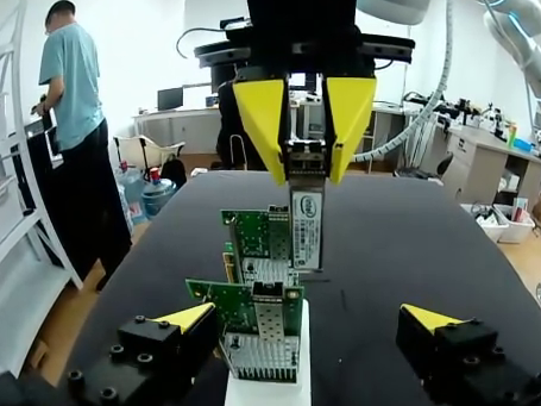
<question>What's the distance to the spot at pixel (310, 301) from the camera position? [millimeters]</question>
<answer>290 mm.</answer>
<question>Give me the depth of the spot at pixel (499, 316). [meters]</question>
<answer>0.212 m.</answer>
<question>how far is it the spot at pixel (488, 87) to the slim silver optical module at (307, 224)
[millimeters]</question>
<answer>3522 mm.</answer>
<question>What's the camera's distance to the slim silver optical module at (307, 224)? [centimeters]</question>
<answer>12.1 cm.</answer>
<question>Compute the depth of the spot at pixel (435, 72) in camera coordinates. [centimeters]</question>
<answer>215.4 cm.</answer>
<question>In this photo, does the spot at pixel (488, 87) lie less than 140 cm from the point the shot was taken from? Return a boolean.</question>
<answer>False</answer>
